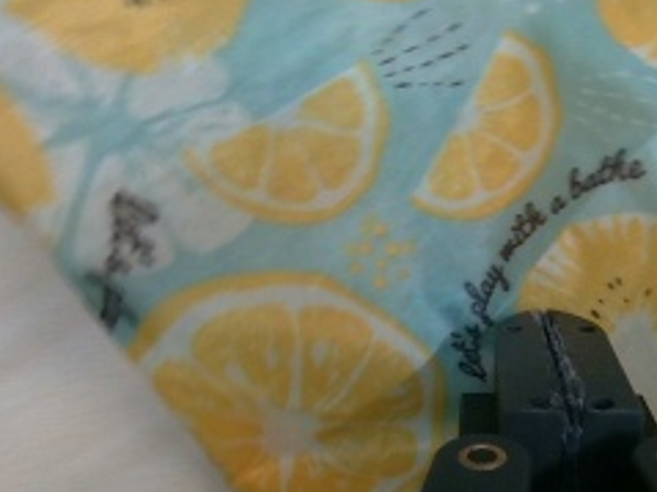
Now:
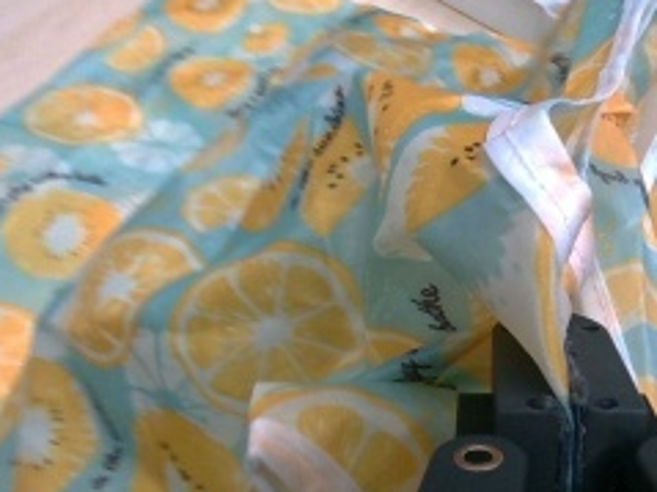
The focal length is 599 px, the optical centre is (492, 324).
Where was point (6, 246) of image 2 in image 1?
out of view
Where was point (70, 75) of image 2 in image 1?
out of view
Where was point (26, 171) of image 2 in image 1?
out of view
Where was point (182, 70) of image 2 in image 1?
out of view
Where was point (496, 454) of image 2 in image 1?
on the gripper
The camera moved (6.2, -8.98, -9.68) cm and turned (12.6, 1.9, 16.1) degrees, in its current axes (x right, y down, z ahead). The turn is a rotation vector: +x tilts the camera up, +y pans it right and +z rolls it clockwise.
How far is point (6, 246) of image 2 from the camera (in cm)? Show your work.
Same point in image 1: out of view, so can't triangulate
Estimated depth ≈ 26.6 cm
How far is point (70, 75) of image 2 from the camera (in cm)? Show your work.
Same point in image 1: out of view, so can't triangulate
Estimated depth ≈ 32.9 cm
